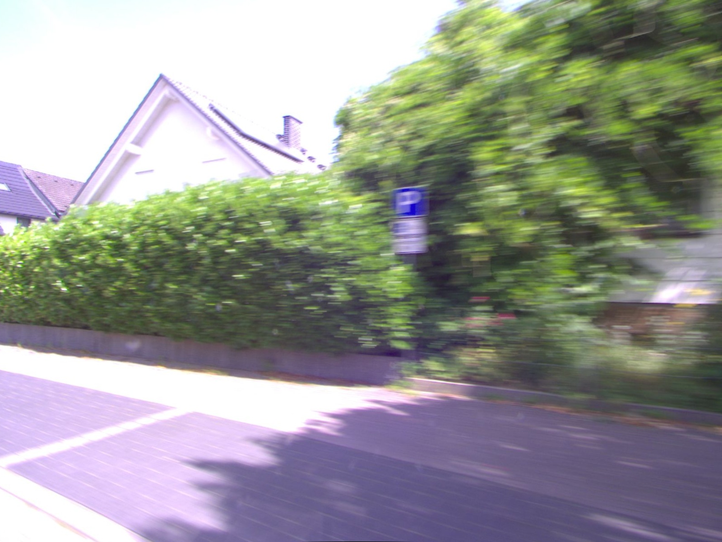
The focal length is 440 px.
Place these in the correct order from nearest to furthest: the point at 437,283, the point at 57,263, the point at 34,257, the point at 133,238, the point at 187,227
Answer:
1. the point at 437,283
2. the point at 187,227
3. the point at 133,238
4. the point at 57,263
5. the point at 34,257

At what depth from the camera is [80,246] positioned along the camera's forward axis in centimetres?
866

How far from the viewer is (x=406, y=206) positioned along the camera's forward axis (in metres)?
6.49

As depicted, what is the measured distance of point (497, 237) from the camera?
19.6ft

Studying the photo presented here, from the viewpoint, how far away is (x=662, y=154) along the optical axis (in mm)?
6664

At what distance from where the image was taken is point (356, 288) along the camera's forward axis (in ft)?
20.4

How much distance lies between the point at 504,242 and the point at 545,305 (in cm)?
108

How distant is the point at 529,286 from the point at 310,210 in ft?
10.7

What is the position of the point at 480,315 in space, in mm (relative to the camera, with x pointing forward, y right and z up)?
(5972, 1600, -583)

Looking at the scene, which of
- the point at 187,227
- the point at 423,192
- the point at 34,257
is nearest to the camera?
the point at 423,192

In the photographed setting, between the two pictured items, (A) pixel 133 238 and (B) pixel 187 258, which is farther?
(A) pixel 133 238

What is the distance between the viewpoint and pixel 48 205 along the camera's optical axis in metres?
30.6

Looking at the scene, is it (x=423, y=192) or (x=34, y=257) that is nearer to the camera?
(x=423, y=192)

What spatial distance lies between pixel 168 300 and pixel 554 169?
21.2 feet

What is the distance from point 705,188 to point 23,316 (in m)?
14.3

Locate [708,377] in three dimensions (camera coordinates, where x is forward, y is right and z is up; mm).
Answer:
(5061, 3940, -1161)

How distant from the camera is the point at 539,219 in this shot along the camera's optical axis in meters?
6.13

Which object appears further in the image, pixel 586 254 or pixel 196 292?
pixel 196 292

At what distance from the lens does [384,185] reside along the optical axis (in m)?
6.81

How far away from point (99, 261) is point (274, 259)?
3.95m

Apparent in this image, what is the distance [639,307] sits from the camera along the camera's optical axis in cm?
710

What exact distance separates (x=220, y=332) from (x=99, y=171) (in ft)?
43.1

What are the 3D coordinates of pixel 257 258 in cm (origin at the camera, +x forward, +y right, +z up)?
(685, -160, 18)
